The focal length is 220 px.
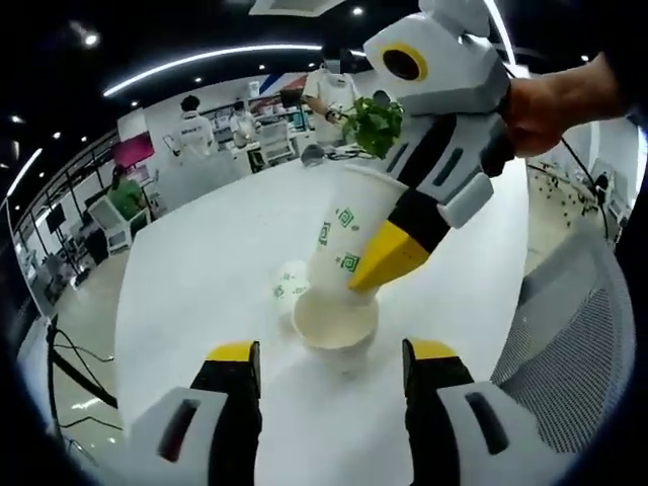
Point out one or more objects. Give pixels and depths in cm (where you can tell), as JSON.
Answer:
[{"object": "white table", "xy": [192, 295], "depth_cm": 35.4}, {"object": "paper cup", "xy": [334, 320], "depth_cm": 16.8}, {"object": "green plant", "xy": [373, 122], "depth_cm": 67.4}, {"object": "mesh chair", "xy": [577, 343]}]

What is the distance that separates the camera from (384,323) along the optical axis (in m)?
0.271

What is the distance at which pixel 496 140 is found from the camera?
0.079 metres

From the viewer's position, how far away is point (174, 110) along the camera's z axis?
2912 mm

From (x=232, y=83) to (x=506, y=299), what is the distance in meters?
5.629

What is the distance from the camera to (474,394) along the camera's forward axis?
0.046 m

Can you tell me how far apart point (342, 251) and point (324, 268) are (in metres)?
0.019

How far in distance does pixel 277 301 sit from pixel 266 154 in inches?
111.95

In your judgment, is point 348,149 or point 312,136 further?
point 312,136

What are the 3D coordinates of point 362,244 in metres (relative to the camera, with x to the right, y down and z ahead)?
(0.021, 0.001, 0.130)

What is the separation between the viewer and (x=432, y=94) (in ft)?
0.310

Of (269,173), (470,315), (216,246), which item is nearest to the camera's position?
(470,315)

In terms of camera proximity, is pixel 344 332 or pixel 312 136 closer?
pixel 344 332

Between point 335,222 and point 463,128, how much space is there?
0.102 m

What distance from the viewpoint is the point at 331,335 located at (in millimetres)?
158

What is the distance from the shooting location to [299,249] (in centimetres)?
43.8

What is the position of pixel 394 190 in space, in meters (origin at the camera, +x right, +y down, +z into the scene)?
(0.039, -0.031, 0.121)

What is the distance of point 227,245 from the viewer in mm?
490
